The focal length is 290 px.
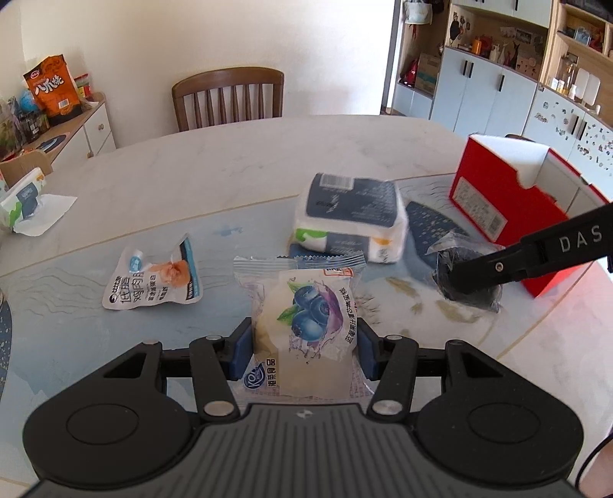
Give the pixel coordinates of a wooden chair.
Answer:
(228, 76)

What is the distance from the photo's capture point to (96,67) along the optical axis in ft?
2.293

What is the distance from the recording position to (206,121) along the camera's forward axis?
104.9cm

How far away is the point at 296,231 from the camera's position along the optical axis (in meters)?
0.279

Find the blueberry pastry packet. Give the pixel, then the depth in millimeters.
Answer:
[306,330], 125 millimeters

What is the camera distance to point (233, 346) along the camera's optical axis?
0.103m

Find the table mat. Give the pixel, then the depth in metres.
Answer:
(76,326), 0.215 metres

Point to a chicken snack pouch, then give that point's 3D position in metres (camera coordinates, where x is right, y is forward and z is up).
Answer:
(153, 276), at (-0.142, 0.244, -0.020)

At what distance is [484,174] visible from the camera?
30.9cm

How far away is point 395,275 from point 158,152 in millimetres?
453

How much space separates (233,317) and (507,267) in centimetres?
21.0

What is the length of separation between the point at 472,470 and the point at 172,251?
0.302m

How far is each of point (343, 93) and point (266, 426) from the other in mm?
1410

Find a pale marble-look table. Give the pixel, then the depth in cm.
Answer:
[230,153], 45.0 cm

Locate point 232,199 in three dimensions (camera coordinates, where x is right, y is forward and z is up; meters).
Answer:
(-0.092, 0.360, 0.072)

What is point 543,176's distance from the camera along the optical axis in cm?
41.2

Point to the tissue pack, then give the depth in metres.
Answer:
(348, 218), 0.275 metres

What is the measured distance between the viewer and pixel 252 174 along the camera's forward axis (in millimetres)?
403

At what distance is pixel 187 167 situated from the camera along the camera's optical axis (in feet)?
1.364

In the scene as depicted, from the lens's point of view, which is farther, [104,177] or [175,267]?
[104,177]

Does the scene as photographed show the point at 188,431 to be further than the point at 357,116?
No

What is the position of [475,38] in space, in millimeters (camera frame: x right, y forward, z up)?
(1535, 1662, 1942)

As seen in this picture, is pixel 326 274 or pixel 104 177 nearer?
pixel 326 274
